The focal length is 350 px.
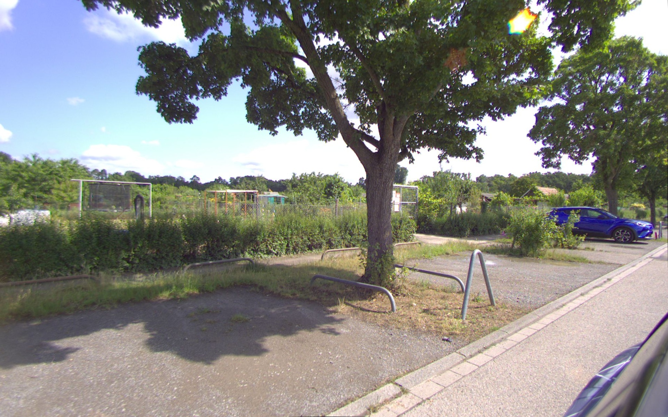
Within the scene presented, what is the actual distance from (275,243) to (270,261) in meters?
0.87

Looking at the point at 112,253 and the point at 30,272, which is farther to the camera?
the point at 112,253

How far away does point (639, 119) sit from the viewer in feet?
50.5

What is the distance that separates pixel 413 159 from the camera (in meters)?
6.32

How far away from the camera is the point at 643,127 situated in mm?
15327

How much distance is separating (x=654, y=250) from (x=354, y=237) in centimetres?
1281

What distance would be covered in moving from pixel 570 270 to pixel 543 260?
216 centimetres

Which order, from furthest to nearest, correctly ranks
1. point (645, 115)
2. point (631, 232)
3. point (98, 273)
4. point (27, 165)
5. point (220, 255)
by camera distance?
1. point (27, 165)
2. point (645, 115)
3. point (631, 232)
4. point (220, 255)
5. point (98, 273)

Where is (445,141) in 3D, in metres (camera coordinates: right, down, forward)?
(2.05, -1.08, 6.11)

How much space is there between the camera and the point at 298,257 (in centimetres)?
993

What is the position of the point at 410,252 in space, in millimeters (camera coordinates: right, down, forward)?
(2382, 1361, 10120)

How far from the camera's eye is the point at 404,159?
6265mm

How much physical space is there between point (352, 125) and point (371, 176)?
2.87 feet

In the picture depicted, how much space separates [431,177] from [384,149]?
18.6 metres

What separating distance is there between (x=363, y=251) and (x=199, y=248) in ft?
16.1

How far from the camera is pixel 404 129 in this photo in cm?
571

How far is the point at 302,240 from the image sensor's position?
10556 mm

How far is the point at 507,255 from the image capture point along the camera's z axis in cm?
1064

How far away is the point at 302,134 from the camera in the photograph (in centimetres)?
821

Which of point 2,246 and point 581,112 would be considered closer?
point 2,246

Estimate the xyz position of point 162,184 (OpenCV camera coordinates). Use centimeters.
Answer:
(-3351, -380, 6917)

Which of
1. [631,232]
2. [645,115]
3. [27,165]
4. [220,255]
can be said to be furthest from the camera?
[27,165]

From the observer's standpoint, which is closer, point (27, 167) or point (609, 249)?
point (609, 249)
